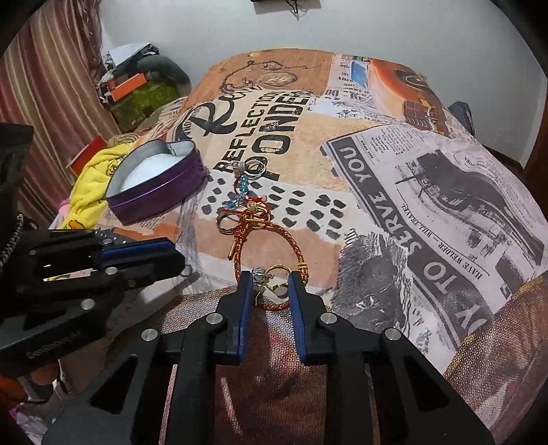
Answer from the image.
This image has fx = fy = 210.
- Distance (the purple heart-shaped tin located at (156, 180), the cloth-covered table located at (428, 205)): 23.5 centimeters
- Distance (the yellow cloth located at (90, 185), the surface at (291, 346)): 58.7 centimeters
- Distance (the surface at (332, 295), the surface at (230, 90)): 59.6 centimeters
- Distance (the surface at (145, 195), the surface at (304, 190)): 13.9 centimeters
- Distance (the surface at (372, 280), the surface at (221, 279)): 10.1 centimeters
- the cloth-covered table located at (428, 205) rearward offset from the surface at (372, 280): 2.1 centimeters
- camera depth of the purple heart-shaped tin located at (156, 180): 15.6 centimeters
